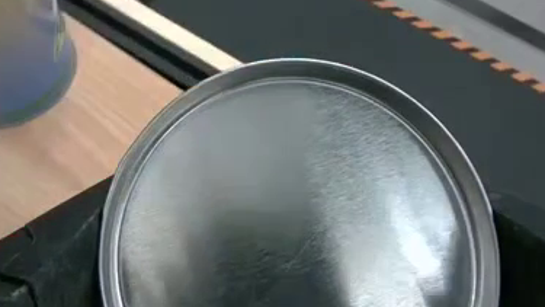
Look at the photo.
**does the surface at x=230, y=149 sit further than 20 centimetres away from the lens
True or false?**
false

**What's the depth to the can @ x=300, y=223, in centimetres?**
8.7 centimetres

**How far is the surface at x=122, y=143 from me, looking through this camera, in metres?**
0.211 metres

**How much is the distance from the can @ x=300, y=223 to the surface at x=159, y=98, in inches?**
6.0 inches

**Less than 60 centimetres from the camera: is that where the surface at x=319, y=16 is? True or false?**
false

